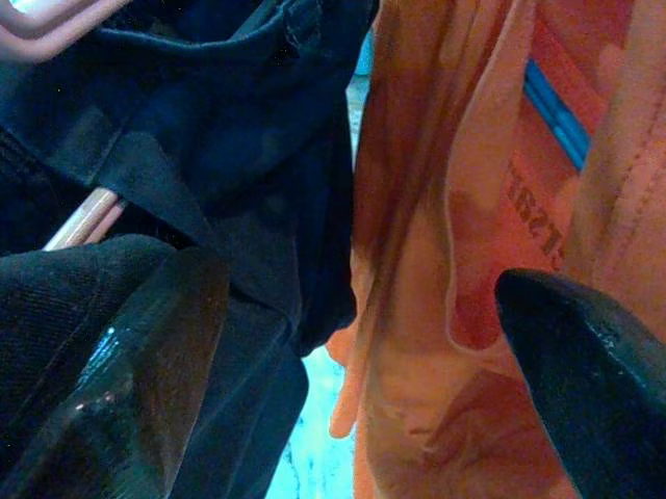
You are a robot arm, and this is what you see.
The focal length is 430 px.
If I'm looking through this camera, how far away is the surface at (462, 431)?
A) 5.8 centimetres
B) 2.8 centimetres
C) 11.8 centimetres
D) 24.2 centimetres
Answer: D) 24.2 centimetres
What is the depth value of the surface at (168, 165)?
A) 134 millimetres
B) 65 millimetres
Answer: A) 134 millimetres
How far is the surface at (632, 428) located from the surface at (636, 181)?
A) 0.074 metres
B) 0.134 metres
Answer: A) 0.074 metres
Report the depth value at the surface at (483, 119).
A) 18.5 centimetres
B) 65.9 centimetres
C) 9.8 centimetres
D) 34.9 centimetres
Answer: A) 18.5 centimetres
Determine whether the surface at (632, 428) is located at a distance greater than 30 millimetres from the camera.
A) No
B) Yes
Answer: B) Yes
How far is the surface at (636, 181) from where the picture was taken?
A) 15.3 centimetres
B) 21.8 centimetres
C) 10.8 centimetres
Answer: C) 10.8 centimetres
